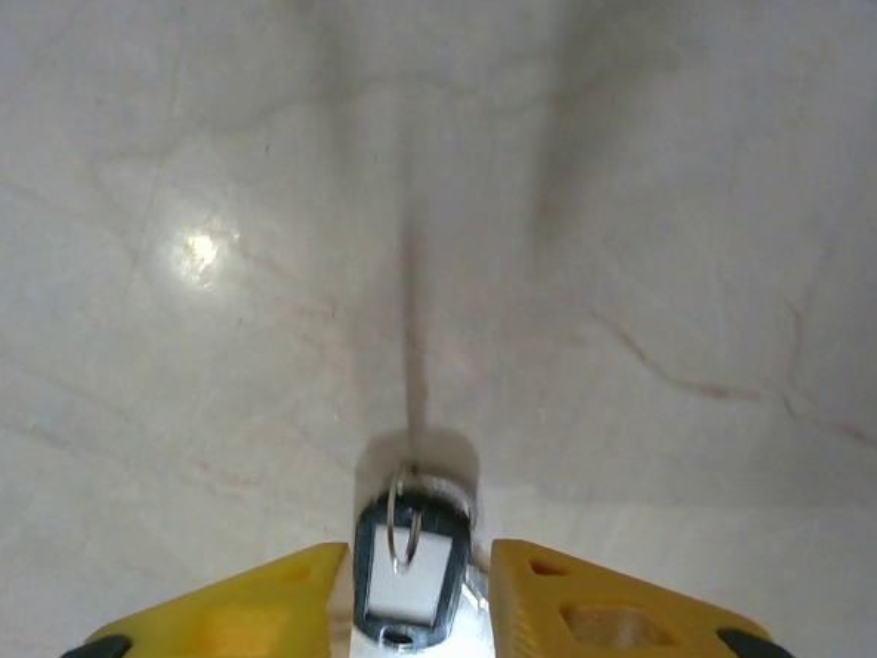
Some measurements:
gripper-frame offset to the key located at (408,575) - Left by 0.2cm, then down by 2.0cm, then forward by 1.9cm.
